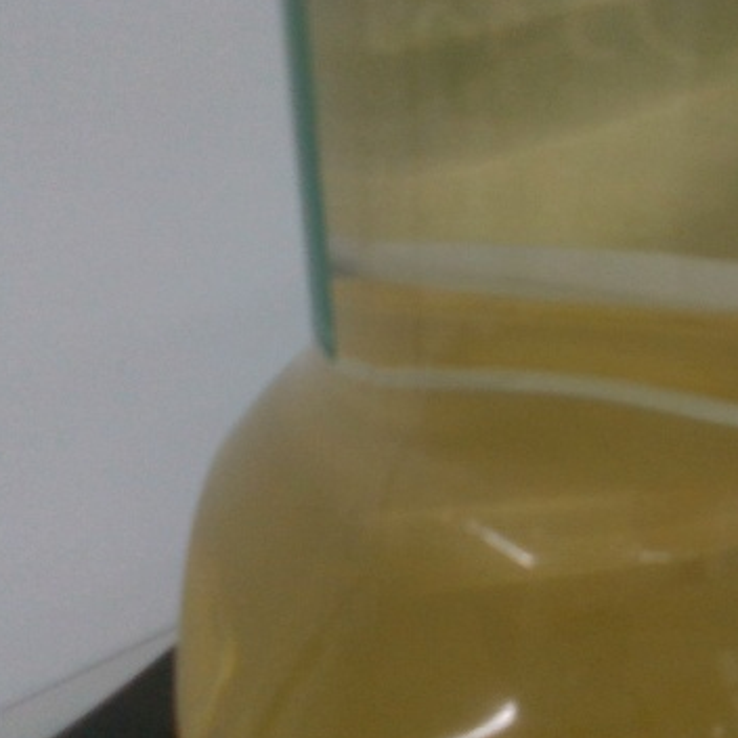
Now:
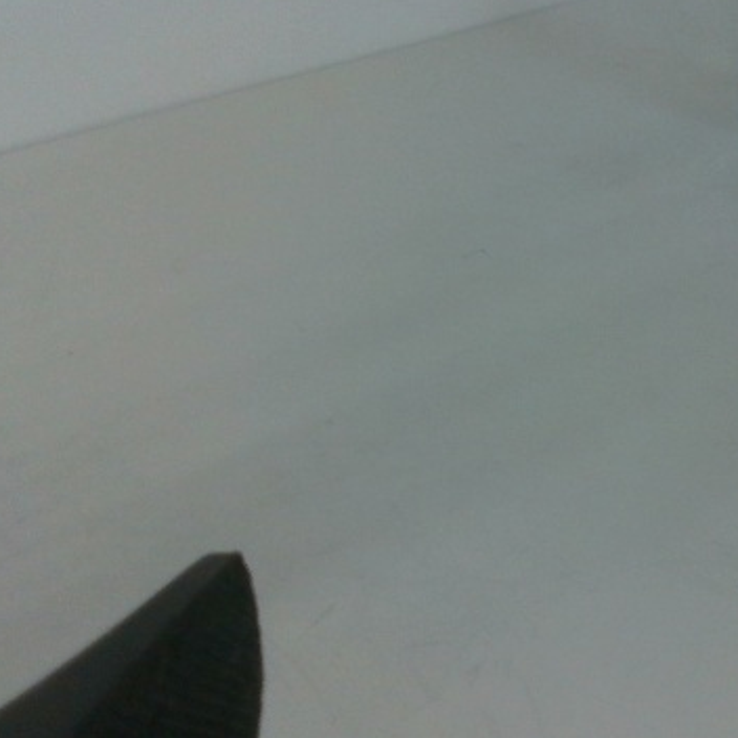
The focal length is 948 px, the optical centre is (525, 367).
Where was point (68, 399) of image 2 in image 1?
out of view
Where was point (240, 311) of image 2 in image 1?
out of view
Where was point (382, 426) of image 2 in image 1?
out of view
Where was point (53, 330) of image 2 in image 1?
out of view
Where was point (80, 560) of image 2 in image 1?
out of view
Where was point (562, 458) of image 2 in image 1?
out of view
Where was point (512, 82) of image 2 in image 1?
hidden
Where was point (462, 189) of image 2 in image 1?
hidden
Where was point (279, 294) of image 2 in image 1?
out of view
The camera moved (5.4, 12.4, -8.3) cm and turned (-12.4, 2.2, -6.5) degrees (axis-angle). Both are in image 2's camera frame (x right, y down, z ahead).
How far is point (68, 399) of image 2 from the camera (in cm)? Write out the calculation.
Match in image 1: out of view, so can't triangulate
Depth: about 47.5 cm
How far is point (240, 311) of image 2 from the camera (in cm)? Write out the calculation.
Match in image 1: out of view, so can't triangulate
Depth: about 52.8 cm
